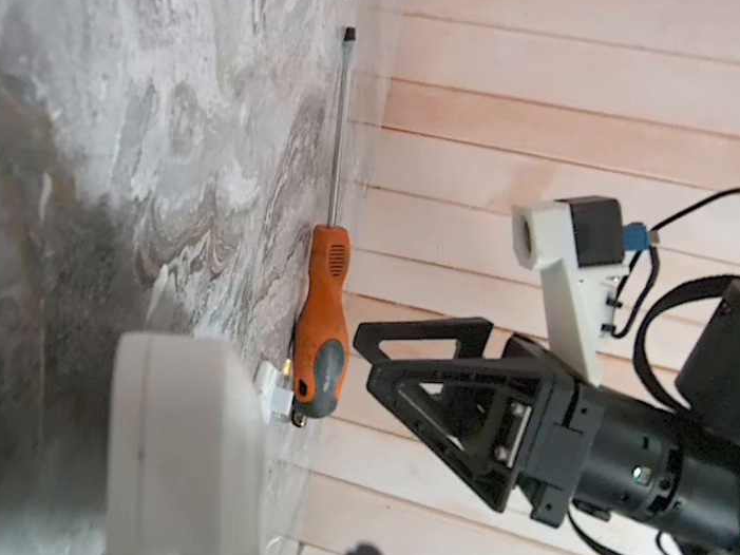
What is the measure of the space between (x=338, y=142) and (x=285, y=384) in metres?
0.135

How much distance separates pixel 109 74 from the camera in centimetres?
11.3

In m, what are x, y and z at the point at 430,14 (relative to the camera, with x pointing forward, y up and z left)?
(0.822, 0.286, -0.064)

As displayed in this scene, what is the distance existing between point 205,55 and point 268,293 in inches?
5.98

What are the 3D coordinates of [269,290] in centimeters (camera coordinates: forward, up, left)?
(30.4, -0.5, 4.5)

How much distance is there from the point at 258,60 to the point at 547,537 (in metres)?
0.765

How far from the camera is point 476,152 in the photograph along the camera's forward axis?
836mm

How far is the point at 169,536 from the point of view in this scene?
0.074 m

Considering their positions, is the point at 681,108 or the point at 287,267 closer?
the point at 287,267

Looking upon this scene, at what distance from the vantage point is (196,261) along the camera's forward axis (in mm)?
188

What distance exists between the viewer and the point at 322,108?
34.1 centimetres

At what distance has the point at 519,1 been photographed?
82.0cm

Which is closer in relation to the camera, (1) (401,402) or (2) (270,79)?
(2) (270,79)

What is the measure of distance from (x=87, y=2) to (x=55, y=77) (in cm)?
1.3

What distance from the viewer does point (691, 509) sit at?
398 mm

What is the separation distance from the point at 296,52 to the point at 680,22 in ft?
2.268

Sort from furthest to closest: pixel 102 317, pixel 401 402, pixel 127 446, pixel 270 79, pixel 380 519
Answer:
pixel 380 519 → pixel 401 402 → pixel 270 79 → pixel 102 317 → pixel 127 446

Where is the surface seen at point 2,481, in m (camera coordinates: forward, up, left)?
(0.108, -0.030, 0.058)

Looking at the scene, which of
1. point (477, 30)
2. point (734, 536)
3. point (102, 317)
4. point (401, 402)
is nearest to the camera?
point (102, 317)

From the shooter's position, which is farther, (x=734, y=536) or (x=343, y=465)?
(x=343, y=465)

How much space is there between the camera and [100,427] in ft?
0.475

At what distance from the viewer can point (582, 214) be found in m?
0.382

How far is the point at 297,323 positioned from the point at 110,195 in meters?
0.279
